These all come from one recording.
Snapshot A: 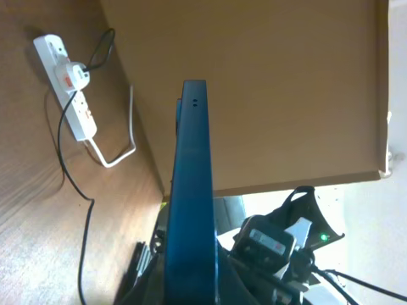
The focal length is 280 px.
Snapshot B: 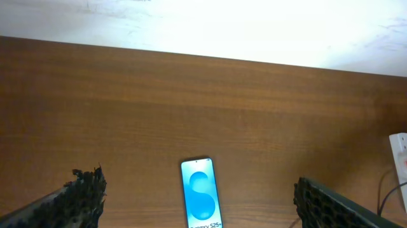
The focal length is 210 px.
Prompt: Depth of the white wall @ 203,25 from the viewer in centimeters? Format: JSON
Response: {"result_cm": 45.6}

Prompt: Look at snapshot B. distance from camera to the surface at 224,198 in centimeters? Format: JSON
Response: {"result_cm": 46.9}

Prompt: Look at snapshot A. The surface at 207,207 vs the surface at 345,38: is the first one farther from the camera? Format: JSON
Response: {"result": false}

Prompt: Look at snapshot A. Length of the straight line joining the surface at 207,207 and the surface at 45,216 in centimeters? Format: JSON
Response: {"result_cm": 44.4}

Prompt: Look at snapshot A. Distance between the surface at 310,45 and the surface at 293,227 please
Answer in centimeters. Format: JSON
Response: {"result_cm": 71.0}

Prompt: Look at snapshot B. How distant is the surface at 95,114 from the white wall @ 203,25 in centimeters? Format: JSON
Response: {"result_cm": 32.5}

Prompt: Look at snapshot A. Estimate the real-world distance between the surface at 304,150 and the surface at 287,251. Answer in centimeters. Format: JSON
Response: {"result_cm": 76.6}

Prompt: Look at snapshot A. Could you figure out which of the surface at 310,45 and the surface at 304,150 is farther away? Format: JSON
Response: {"result": "surface at 304,150"}

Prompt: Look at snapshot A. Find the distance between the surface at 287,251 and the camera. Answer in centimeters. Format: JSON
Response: {"result_cm": 23.0}

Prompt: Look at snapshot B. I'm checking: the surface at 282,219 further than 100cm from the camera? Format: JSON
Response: {"result": false}

